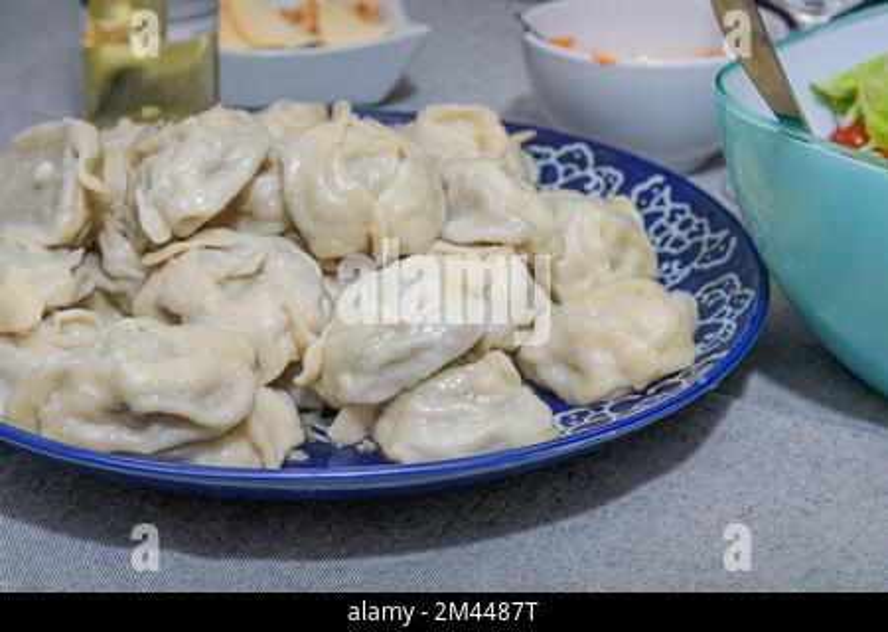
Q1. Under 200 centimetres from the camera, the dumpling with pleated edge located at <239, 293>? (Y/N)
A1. Y

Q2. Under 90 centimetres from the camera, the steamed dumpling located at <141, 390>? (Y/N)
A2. Y

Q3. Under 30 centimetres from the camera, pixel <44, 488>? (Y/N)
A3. N

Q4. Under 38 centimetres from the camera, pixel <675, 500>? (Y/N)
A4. N

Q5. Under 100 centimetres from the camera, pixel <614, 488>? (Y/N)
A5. Y

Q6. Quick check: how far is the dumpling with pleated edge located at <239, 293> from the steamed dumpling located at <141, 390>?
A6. 8.2 centimetres

